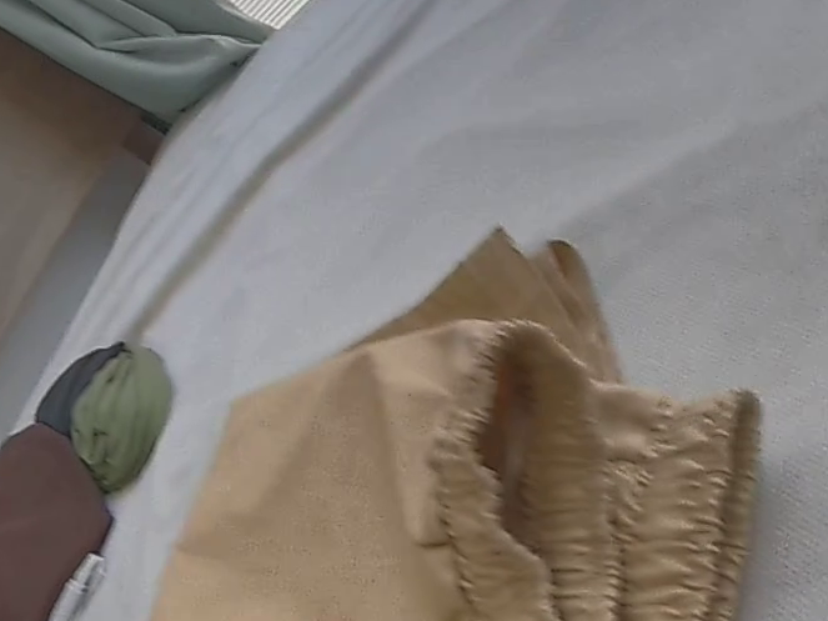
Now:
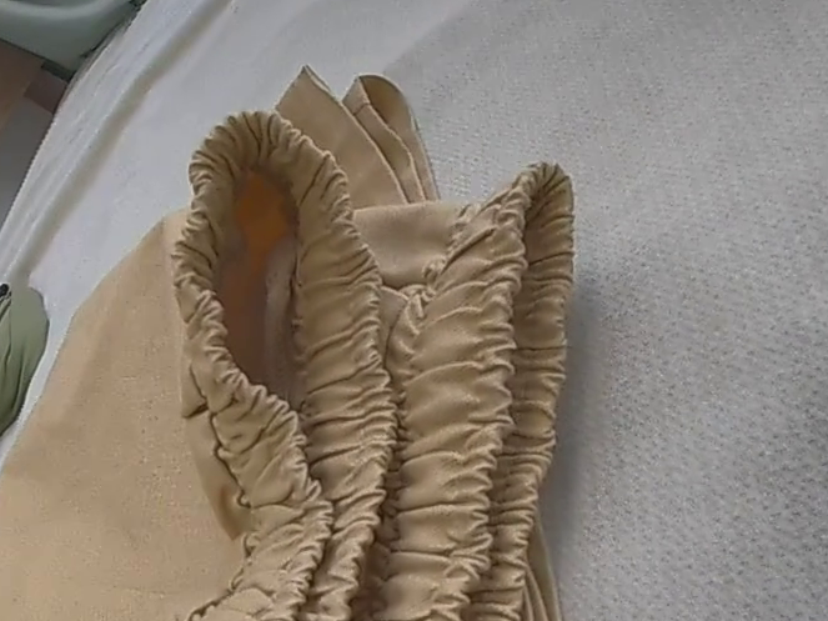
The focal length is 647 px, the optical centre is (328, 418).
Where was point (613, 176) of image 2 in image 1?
[777, 381]
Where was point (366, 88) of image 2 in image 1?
[554, 252]
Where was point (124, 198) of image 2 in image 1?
[259, 279]
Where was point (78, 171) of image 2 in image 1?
[198, 240]
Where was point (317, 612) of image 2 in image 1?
out of view
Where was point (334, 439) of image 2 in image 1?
[569, 585]
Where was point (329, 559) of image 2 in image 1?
out of view
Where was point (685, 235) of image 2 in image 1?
out of view
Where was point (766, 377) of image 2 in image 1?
out of view
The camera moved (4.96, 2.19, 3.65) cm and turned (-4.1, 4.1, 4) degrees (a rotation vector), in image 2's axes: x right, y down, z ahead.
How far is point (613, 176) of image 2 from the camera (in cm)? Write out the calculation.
Same point in image 1: (777, 381)
Lens distortion: too large to triangulate
Estimated depth ≈ 12.5 cm
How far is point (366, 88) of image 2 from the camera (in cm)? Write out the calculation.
Same point in image 1: (554, 252)
Lens distortion: too large to triangulate
Estimated depth ≈ 19.7 cm
